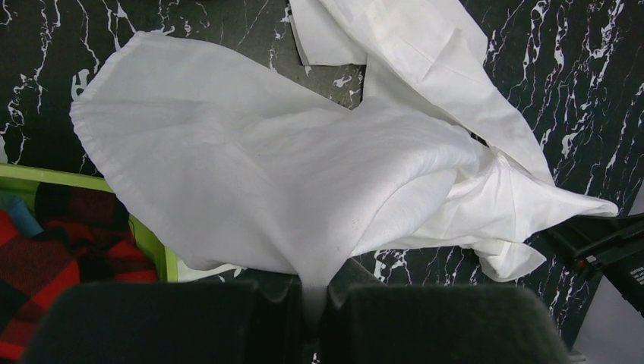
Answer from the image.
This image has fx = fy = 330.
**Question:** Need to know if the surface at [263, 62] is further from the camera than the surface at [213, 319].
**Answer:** Yes

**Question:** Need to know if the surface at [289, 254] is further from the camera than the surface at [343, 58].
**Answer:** No

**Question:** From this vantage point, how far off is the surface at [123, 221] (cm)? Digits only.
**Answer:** 32.2

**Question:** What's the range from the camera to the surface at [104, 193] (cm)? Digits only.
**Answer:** 30.4

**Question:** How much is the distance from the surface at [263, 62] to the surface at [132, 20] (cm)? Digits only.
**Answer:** 12.5

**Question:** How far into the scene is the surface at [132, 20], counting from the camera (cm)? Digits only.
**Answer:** 29.7

